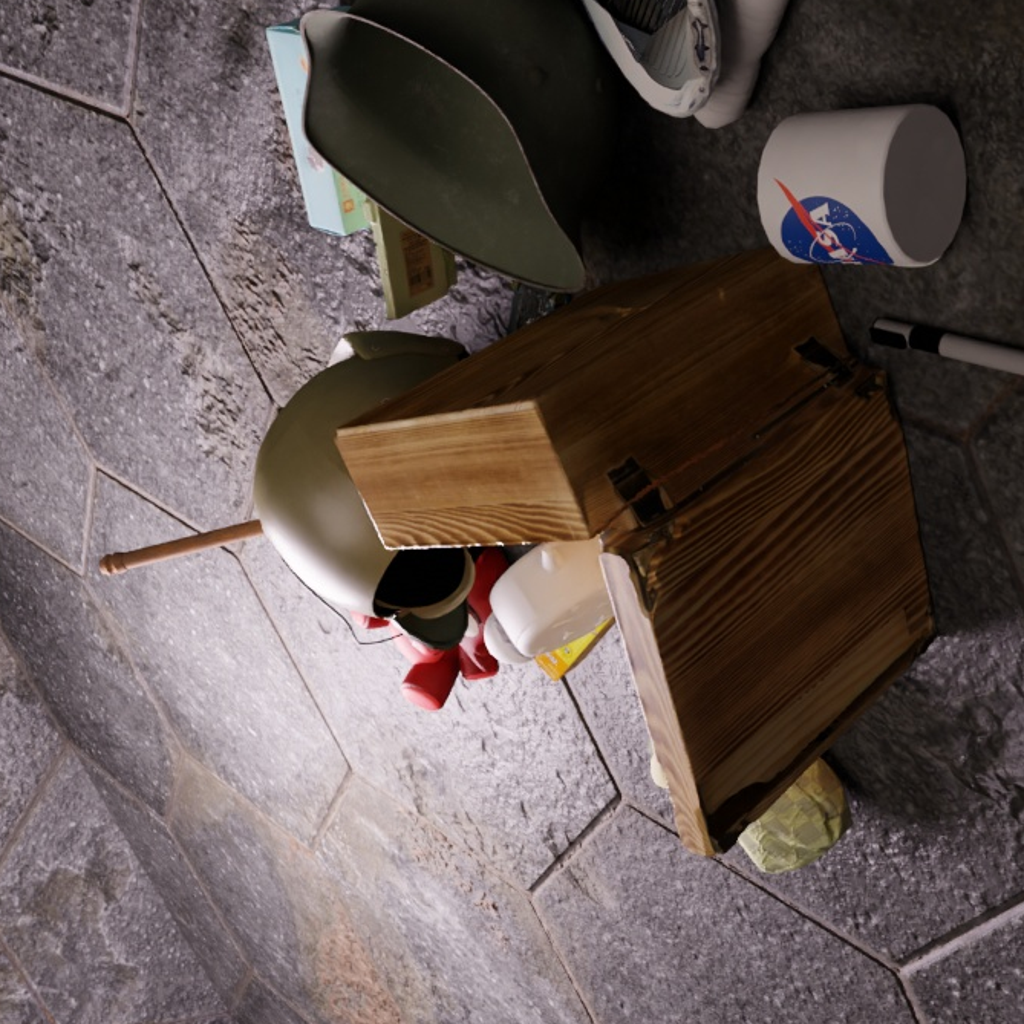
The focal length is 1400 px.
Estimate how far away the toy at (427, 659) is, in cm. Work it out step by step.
Opposite edges: (360, 627), (503, 551)
True size: about 16.2 cm
Apparent size = sqrt((503 - 360)^2 + (627 - 551)^2) = 162 px
Distance from the camera = focal length * true size / apparent size = 1400 * 16.2 / 162 = 140.0 cm
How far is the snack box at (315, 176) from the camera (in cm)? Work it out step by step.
Opposite edges: (285, 23), (346, 236)
True size: about 18.5 cm
Apparent size = sqrt((346 - 285)^2 + (236 - 23)^2) = 222 px
Distance from the camera = focal length * true size / apparent size = 1400 * 18.5 / 222 = 116.7 cm
